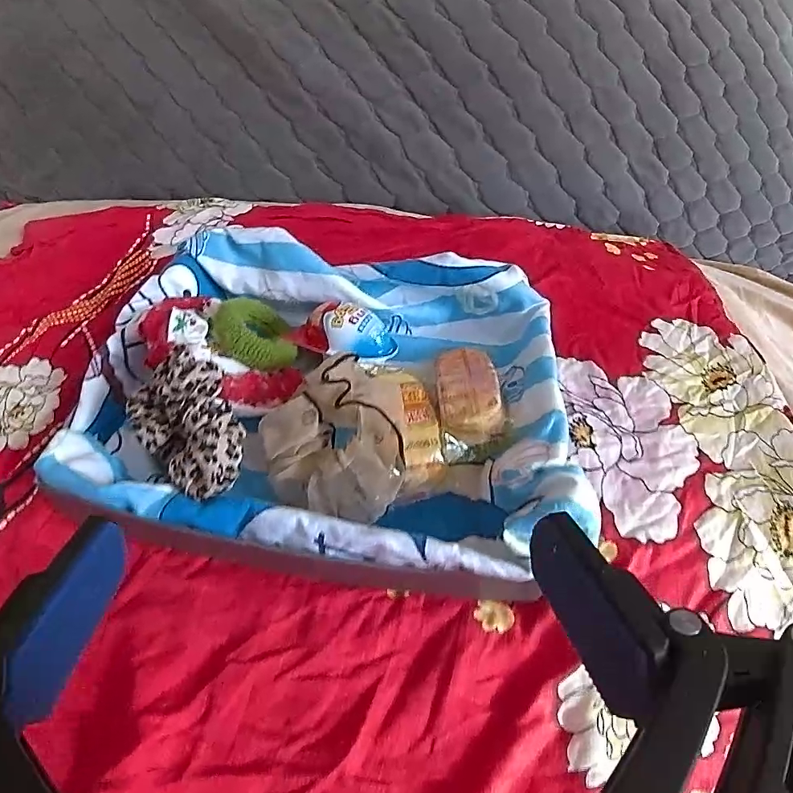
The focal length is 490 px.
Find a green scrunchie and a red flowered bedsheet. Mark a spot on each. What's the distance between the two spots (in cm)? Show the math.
Green scrunchie: at (248, 332), depth ≈ 30.7 cm
Red flowered bedsheet: at (235, 713), depth ≈ 19.5 cm
Offset across the image ≈ 19.1 cm
Depth offset = 30.7 - 19.5 = 11.2 cm
Straight-line distance = √(offset across the image² + depth offset²) = √(19.1² + 11.2²) = 22.1 cm
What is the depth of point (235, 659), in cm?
21.7
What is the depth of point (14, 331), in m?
0.370
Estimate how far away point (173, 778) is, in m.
0.165
